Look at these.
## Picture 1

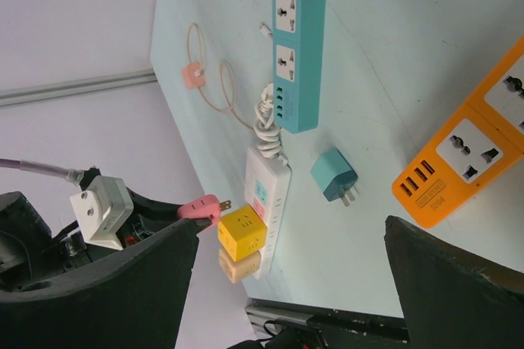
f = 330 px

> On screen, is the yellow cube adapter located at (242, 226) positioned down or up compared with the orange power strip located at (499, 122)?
Down.
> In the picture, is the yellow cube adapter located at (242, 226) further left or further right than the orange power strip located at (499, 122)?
Left.
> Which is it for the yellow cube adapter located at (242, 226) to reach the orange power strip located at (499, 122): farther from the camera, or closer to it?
Closer.
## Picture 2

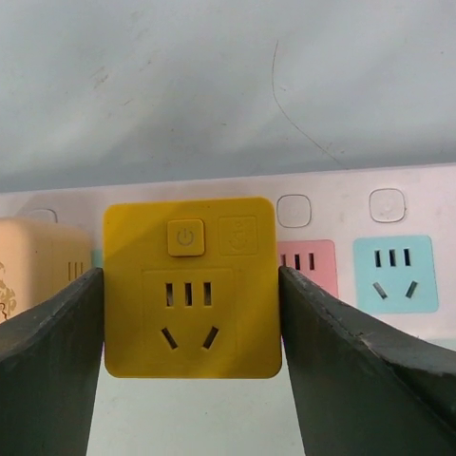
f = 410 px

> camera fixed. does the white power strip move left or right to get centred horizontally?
Left.
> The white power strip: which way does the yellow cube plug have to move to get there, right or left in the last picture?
Right.
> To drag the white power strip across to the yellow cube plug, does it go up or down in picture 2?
Down.
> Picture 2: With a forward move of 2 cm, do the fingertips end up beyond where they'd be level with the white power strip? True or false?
False.
